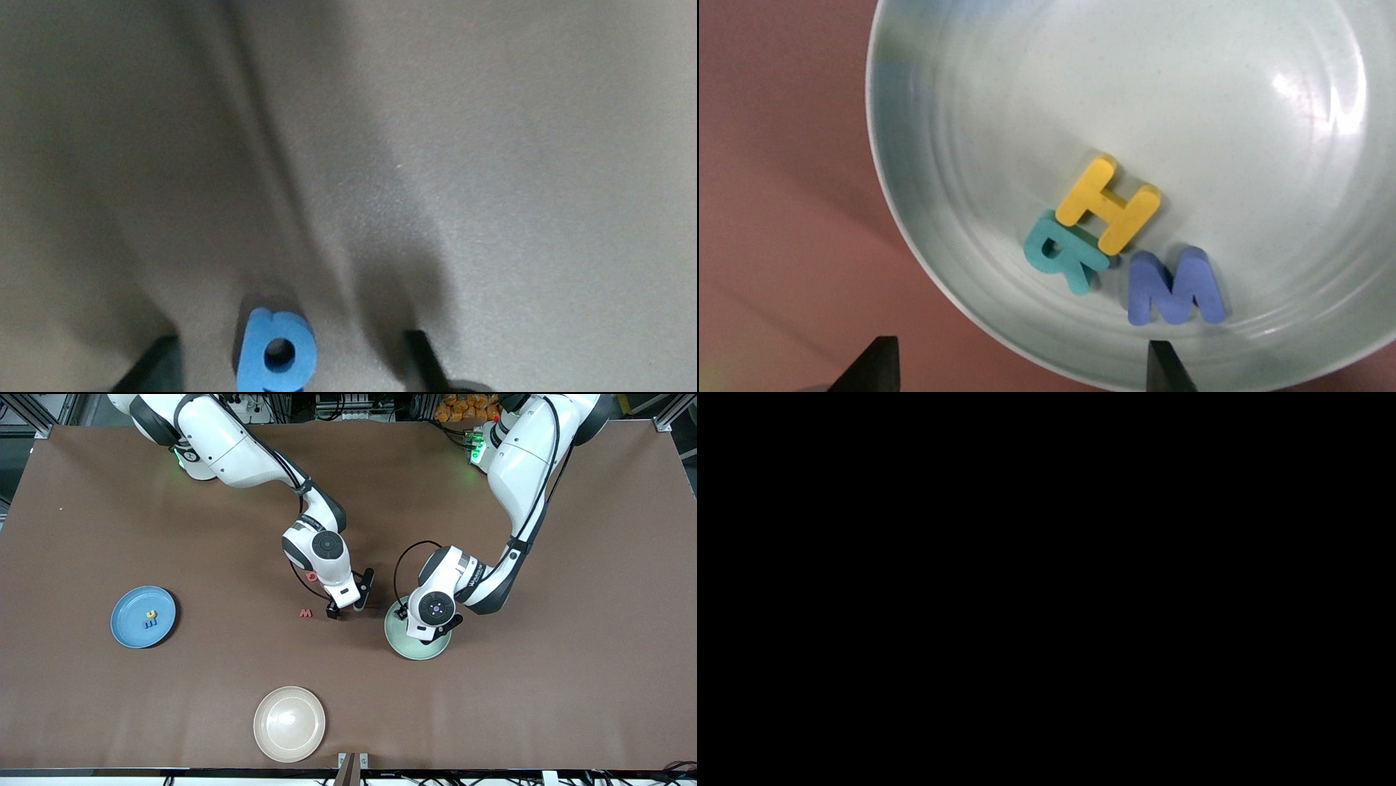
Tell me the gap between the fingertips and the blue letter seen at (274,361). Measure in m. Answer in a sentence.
The gap is 0.017 m.
